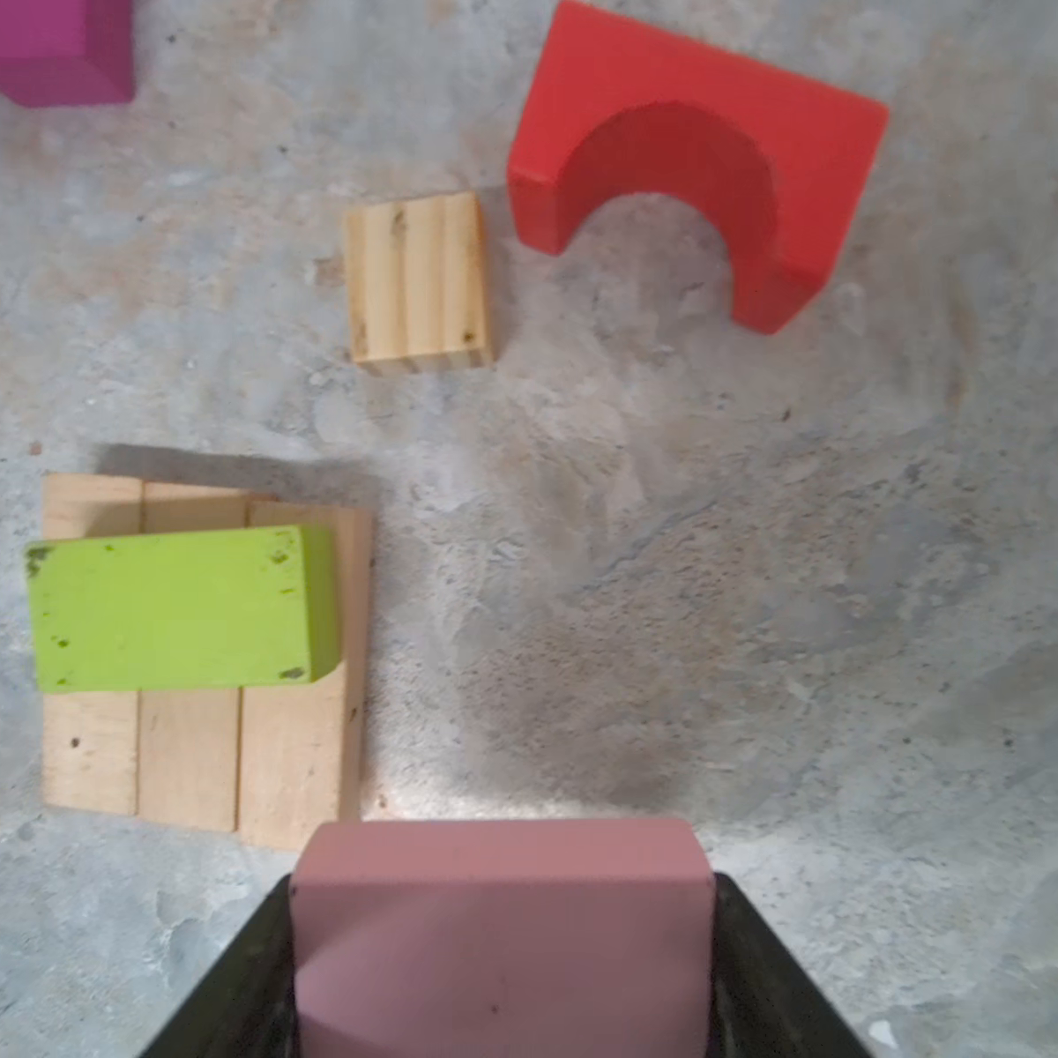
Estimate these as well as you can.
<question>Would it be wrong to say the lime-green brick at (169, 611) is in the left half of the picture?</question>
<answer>No.</answer>
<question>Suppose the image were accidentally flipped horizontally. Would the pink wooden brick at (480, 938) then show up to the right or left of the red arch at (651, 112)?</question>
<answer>Right.</answer>
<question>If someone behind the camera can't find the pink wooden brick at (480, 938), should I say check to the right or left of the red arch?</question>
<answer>Left.</answer>
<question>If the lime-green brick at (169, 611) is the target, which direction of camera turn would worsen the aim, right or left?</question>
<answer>Right.</answer>
